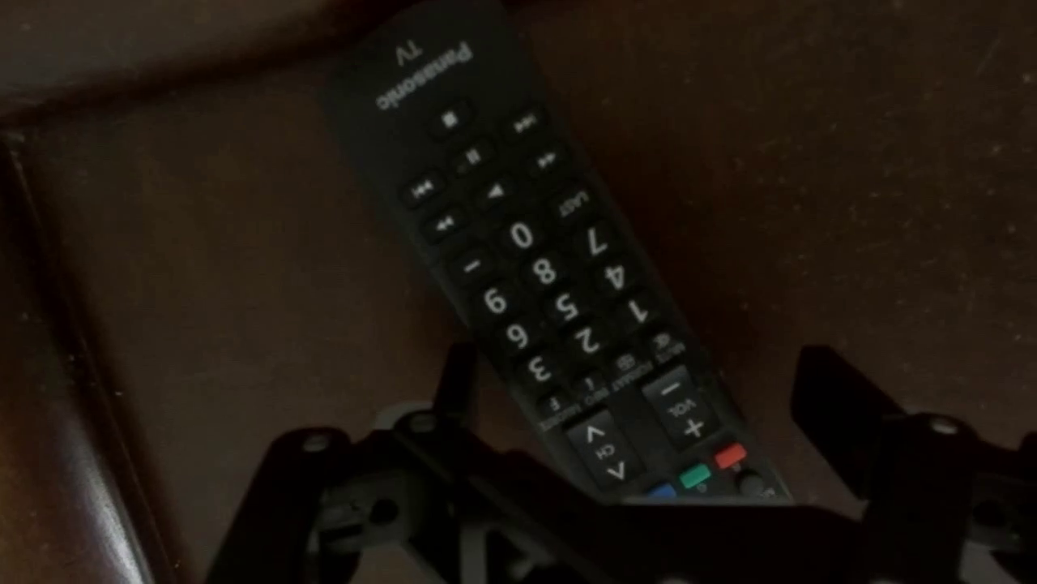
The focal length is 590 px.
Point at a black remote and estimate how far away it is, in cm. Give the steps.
Pixel: (463, 148)
Opposite edges: (471, 327), (631, 232)
Apparent span = sqrt((631 - 471)^2 + (327 - 232)^2) = 186 px
True span ≈ 4.7 cm
Depth = focal length * true span / apparent span = 590 * 4.7 / 186 = 14.9 cm
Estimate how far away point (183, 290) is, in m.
0.175
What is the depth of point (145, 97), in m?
0.165
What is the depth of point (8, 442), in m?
0.162
